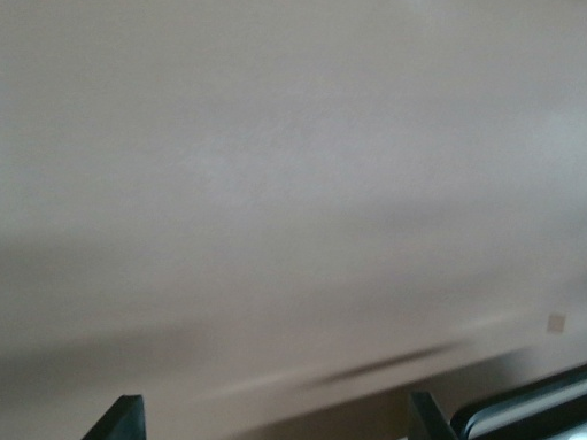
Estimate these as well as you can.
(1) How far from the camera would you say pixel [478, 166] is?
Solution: approximately 482 mm
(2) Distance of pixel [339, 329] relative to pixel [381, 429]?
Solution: approximately 125 mm
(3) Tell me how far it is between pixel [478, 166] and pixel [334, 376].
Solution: approximately 272 mm
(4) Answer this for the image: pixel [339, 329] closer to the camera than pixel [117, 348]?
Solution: no
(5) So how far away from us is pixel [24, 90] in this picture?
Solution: approximately 326 mm
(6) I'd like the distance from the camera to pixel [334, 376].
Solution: approximately 430 mm
